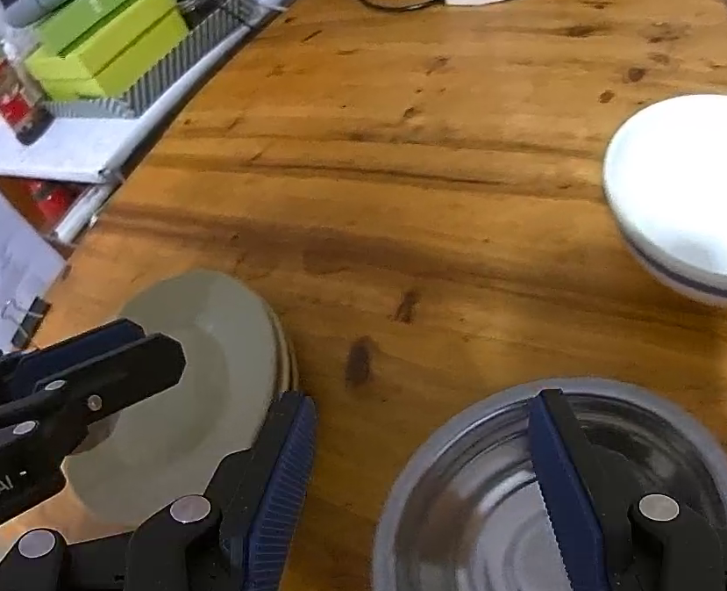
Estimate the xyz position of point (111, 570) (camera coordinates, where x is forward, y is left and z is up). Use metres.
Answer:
(0.072, 0.041, -0.044)

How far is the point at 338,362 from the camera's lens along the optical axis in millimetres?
278

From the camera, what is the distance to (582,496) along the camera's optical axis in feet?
0.262

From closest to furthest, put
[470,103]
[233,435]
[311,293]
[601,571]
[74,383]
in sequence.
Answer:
[601,571]
[74,383]
[233,435]
[311,293]
[470,103]

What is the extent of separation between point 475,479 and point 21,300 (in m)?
1.269

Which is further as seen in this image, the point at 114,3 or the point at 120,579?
the point at 114,3

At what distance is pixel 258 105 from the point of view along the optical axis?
46.7cm

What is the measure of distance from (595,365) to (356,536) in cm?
13.1

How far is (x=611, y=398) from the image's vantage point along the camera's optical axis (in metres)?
0.177

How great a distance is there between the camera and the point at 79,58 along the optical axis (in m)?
0.519

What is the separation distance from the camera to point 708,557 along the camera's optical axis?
0.059 meters

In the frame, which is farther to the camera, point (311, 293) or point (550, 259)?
point (311, 293)

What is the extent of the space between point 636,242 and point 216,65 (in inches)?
23.46

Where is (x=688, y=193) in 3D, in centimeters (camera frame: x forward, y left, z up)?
(21.2, -14.9, 4.6)

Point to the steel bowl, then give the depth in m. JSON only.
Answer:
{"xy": [490, 555], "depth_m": 0.193}

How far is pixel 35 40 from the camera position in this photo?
703 millimetres

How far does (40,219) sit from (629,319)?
48.49 inches

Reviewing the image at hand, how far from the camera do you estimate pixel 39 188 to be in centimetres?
98.3
